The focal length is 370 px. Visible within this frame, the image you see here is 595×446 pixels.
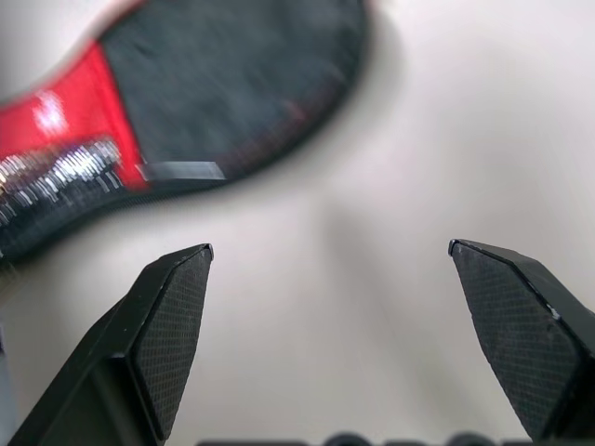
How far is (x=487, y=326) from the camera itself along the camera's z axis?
0.085 meters

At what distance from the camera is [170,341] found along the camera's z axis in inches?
2.83

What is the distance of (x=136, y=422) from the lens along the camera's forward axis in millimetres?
65

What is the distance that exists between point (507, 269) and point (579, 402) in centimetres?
2.6

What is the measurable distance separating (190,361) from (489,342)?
0.228ft

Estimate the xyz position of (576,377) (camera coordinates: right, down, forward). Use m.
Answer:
(0.046, 0.025, 0.059)

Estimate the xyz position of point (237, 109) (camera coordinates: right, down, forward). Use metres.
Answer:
(-0.029, -0.060, 0.195)

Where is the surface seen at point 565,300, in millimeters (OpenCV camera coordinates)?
(50, 14, 66)

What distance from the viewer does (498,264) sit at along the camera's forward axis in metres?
0.080

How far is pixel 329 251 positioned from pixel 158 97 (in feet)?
0.418

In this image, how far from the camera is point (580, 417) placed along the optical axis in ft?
0.199

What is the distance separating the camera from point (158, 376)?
0.066m

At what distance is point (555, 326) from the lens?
2.48 inches

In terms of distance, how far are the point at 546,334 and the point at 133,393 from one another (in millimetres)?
73

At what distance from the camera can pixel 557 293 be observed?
0.068 metres

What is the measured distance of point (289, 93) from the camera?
0.194 metres
